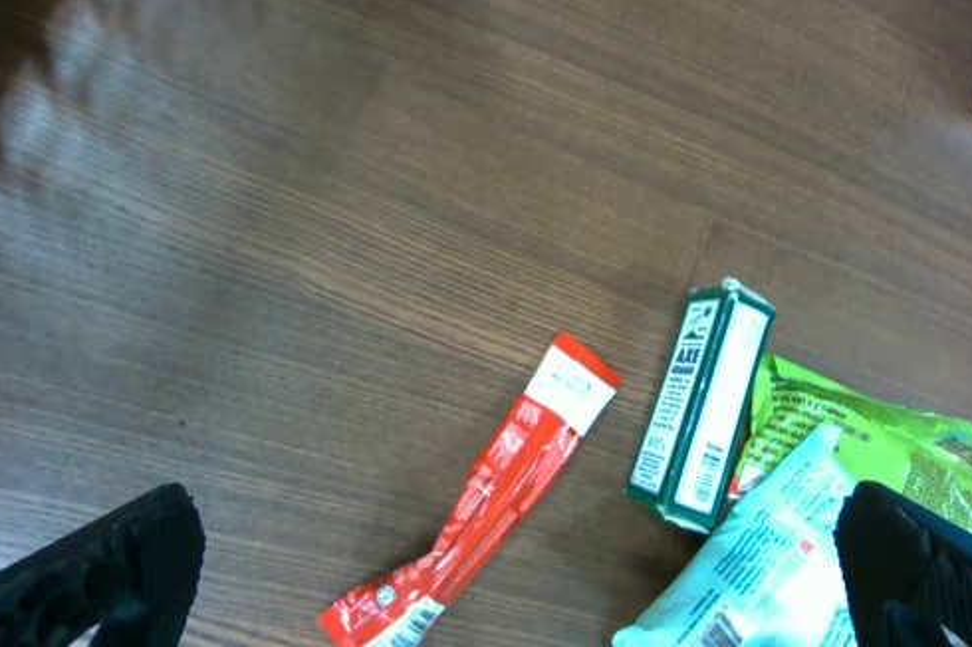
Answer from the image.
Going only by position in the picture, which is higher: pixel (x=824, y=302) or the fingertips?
Pixel (x=824, y=302)
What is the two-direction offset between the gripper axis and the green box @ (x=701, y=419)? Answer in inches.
2.8 inches right, then 3.3 inches down
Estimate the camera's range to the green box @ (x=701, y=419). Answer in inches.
About 9.9 inches
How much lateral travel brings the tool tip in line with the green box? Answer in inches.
2.8 inches right
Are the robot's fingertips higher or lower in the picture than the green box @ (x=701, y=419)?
Lower
